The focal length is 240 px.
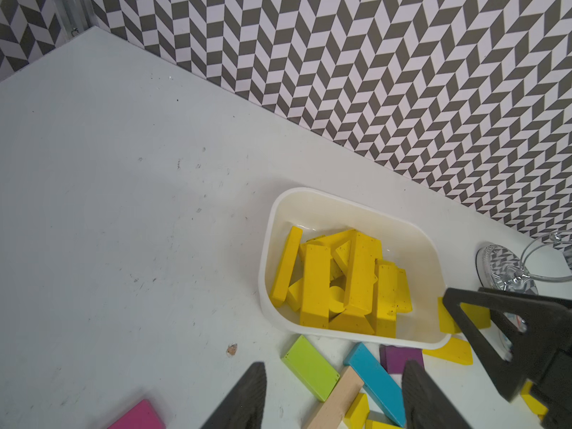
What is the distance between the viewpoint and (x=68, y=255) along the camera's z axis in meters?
0.26

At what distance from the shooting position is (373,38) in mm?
359

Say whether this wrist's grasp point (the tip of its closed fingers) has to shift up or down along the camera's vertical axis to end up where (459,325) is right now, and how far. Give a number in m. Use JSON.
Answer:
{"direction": "down", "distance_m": 0.033}

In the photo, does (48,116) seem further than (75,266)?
Yes

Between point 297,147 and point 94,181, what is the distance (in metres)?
0.29

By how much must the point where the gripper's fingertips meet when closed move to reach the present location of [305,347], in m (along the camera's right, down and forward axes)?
(0.009, 0.083, 0.168)

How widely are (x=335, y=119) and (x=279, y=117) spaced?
0.356 feet

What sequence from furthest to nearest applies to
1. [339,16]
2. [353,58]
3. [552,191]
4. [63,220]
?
[552,191], [353,58], [339,16], [63,220]

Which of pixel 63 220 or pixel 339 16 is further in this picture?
pixel 339 16

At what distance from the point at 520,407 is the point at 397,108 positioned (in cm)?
49.7

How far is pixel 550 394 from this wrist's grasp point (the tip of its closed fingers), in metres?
0.15

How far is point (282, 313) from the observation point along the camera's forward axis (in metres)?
0.28

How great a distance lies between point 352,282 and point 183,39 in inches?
17.27

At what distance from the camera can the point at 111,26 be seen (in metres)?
0.45

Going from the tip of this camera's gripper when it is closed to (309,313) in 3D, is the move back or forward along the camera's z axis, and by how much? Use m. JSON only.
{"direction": "forward", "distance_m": 0.163}

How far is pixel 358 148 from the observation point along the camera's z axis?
1.625ft

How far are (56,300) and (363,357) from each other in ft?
1.01

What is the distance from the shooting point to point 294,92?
443mm

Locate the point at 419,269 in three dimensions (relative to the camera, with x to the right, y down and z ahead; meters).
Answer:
(0.207, 0.079, 0.341)

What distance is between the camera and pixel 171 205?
0.32 meters

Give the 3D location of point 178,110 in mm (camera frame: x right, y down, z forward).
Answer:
(-158, -146, 401)

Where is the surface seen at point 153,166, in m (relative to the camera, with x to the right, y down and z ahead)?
(-0.164, -0.056, 0.338)

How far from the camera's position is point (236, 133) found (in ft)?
1.36

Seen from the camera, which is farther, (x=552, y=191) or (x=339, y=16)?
(x=552, y=191)

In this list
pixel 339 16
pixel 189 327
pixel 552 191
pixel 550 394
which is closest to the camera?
pixel 550 394

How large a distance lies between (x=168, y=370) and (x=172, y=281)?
79 millimetres

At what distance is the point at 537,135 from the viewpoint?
1.287 ft
